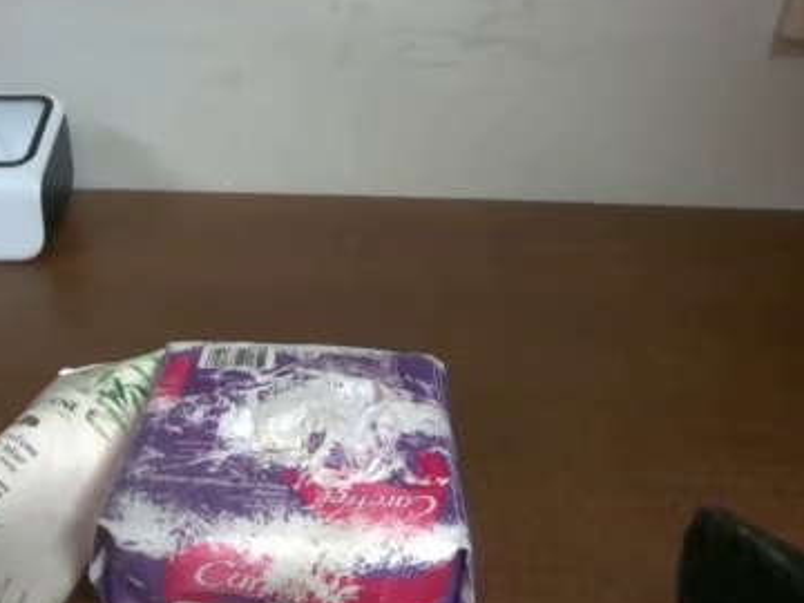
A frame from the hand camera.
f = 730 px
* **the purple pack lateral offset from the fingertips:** Left by 0.8 cm.
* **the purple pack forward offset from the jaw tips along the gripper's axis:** 11.1 cm.
